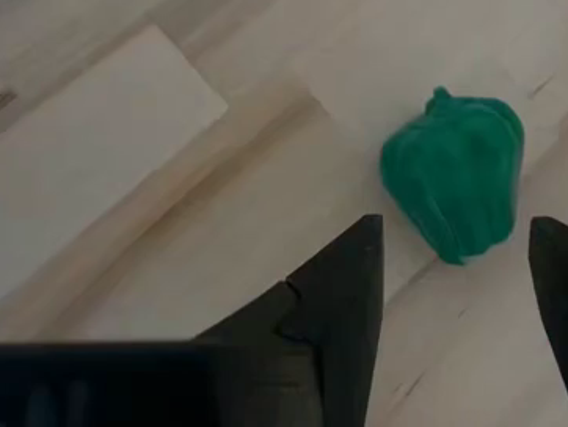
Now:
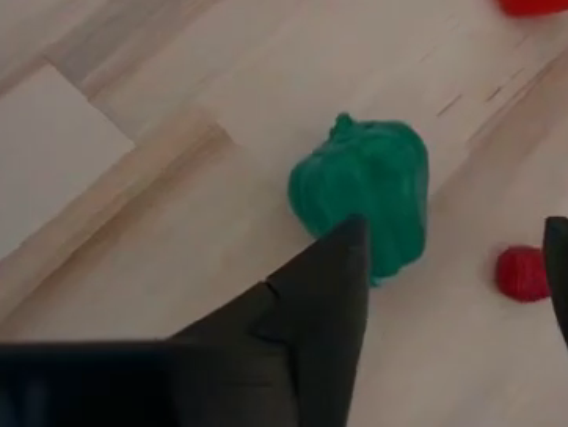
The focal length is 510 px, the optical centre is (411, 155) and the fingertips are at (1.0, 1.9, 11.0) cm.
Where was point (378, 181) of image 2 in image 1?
[478, 158]
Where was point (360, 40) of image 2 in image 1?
[453, 15]
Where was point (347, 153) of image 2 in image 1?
[446, 127]
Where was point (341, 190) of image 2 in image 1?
[438, 165]
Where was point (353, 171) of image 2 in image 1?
[450, 147]
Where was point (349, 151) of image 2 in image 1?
[448, 126]
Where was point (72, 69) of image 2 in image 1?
[174, 31]
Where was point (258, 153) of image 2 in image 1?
[351, 122]
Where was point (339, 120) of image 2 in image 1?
[436, 93]
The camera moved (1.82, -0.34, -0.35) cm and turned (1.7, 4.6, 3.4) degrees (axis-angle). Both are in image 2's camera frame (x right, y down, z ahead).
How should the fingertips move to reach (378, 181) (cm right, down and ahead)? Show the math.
Match in image 1: (478, 158)
Lens distortion: small
Corrected for the turn = (478, 158) rotated by (-1.7, -4.6, -3.4) degrees = (437, 170)
Parallax in x = 437 - 378 = 59 px
Pixels from centre = 437 - 411 = 26 px
Depth = (focal length · move right - pixels from centre · move ahead) / parallax = (510 · 1.82 - 26 · (-0.35)) / 59 = (928.2 - (-9.1)) / 59 = 937.3 / 59 = 15.9 cm
Right of the camera = (x - centre x) · depth / focal length = (378 - 411) · 15.9 / 510 = -1.0 cm
Down from the camera = (y - centre y) · depth / focal length = (181 - 155) · 15.9 / 510 = 0.8 cm
From the fingertips = (right, down, depth) - fingertips = (-1.0, 0.8, 15.9) - (1.0, 1.9, 11.0) = (-2.0, -1.1, 4.9) cm
Between the fingers? no
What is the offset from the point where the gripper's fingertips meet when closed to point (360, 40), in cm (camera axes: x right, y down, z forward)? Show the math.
Match in image 1: (453, 15)
Lens distortion: small
Corrected for the turn = (453, 15) rotated by (-1.7, -4.6, -3.4) degrees = (404, 30)
Parallax in x = 404 - 360 = 44 px
Pixels from centre = 404 - 411 = -7 px
Depth = (focal length · move right - pixels from centre · move ahead) / parallax = (510 · 1.82 - (-7) · (-0.35)) / 44 = (928.2 - 2.45) / 44 = 925.75 / 44 = 21.0 cm
Right of the camera = (x - centre x) · depth / focal length = (360 - 411) · 21.0 / 510 = -2.1 cm
Down from the camera = (y - centre y) · depth / focal length = (40 - 155) · 21.0 / 510 = -4.7 cm
From the fingertips = (right, down, depth) - fingertips = (-2.1, -4.7, 21.0) - (1.0, 1.9, 11.0) = (-3.1, -6.6, 10.0) cm
Between the fingers? no
